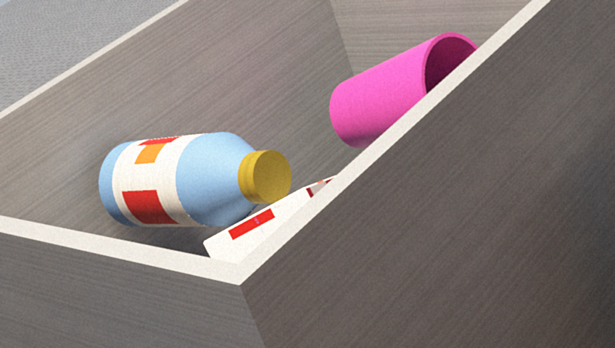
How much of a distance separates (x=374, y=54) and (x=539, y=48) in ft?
1.073

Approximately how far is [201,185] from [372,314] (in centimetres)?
19.7

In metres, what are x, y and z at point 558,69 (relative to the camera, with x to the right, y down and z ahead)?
(0.124, -0.051, 0.507)

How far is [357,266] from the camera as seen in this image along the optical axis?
40.3cm

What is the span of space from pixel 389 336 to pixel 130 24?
4277mm

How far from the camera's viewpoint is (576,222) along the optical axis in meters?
0.534

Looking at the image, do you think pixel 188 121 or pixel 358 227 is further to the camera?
pixel 188 121

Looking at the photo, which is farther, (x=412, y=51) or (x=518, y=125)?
(x=412, y=51)

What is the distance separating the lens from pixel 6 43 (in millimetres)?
4966

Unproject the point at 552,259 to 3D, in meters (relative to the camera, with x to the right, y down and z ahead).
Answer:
(0.124, 0.043, 0.518)

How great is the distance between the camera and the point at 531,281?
19.87 inches

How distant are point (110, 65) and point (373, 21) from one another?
0.747ft

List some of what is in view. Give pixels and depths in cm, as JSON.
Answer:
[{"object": "bottle", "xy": [191, 180], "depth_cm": 58.4}]

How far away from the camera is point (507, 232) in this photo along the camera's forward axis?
1.588ft

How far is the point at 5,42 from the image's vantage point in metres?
4.987

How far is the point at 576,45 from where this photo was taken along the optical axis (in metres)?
0.519

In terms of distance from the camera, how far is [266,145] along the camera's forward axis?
0.772m
